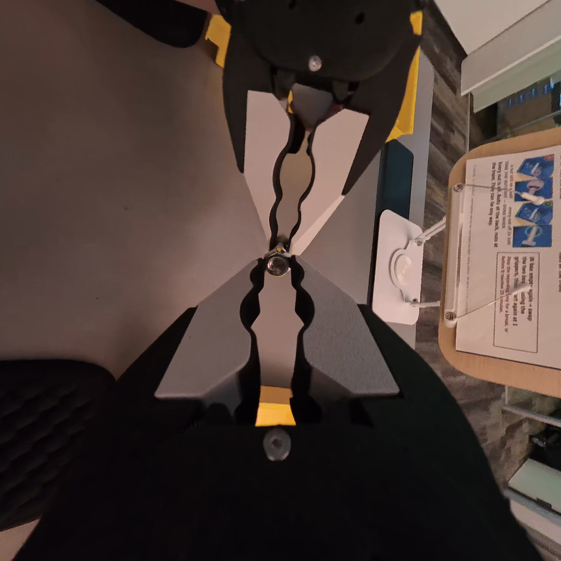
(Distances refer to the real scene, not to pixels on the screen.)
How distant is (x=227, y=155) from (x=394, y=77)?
0.241 metres

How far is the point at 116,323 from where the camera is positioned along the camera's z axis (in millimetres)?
238

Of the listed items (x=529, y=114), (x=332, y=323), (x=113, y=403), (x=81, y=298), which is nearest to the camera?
(x=113, y=403)

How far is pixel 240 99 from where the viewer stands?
0.410 ft

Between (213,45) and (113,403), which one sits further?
(213,45)

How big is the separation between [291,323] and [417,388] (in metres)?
0.291

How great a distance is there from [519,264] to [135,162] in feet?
1.574

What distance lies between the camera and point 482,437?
2.485 m

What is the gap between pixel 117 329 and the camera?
9.40 inches

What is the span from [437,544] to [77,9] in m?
0.423

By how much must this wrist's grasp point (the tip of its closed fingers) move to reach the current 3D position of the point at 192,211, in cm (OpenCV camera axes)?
(-10.3, -6.9, 12.8)

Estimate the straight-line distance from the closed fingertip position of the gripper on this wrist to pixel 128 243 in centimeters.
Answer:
18.4

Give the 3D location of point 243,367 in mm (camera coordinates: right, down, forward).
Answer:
(-11, 26, 70)

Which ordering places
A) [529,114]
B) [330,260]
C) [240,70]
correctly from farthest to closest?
[529,114] > [330,260] > [240,70]

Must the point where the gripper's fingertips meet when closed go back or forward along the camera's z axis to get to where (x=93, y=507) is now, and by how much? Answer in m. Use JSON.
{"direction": "back", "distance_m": 0.111}

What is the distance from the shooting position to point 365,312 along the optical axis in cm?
9.2

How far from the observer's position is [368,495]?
1.70 inches

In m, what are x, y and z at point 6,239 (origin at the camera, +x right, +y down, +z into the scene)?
(-0.231, -0.035, 0.199)

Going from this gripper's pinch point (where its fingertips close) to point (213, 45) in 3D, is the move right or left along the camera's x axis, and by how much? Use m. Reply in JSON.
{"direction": "left", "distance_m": 0.084}

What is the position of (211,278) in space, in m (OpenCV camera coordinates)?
(-0.085, -0.003, 0.291)

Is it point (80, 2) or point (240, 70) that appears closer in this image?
point (240, 70)

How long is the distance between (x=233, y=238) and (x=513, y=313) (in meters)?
0.372

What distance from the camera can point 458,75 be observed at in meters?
2.490

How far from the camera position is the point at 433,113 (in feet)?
7.059

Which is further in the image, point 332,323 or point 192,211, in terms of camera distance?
point 192,211

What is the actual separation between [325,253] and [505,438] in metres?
4.156

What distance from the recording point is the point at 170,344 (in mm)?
79
